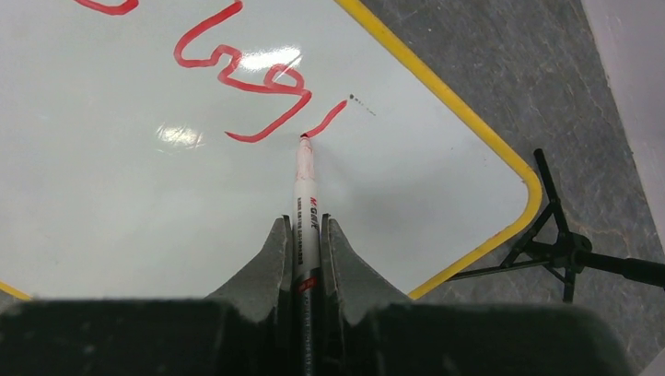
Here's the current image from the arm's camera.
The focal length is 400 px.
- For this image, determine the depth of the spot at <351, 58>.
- 6.5 in
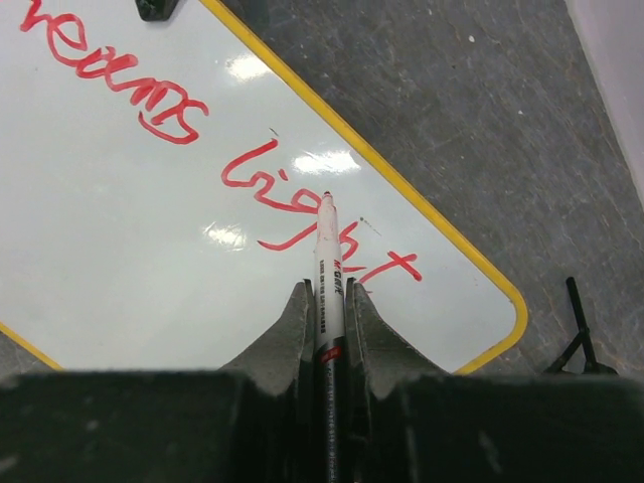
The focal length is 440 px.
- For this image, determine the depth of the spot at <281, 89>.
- 8.3 in
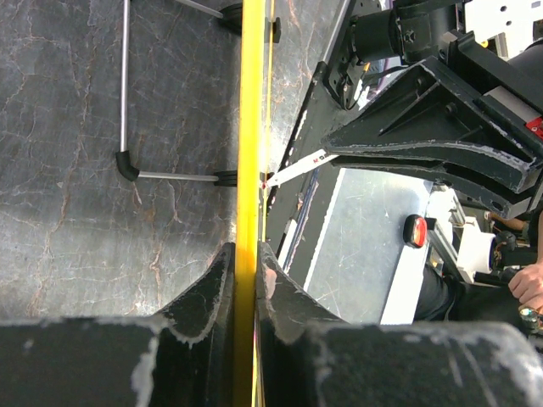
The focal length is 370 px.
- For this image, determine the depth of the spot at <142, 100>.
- 11.6 in
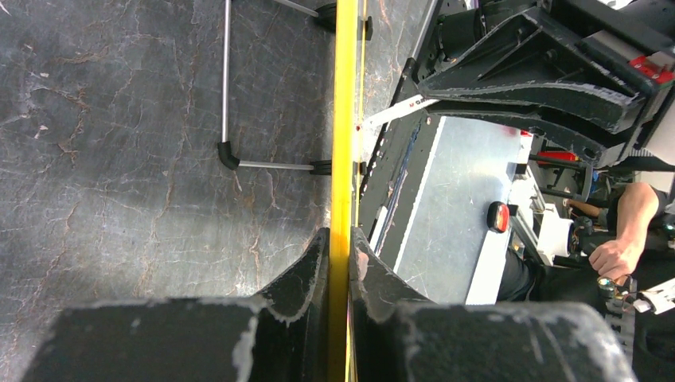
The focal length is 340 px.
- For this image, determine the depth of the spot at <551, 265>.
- 41.5 in
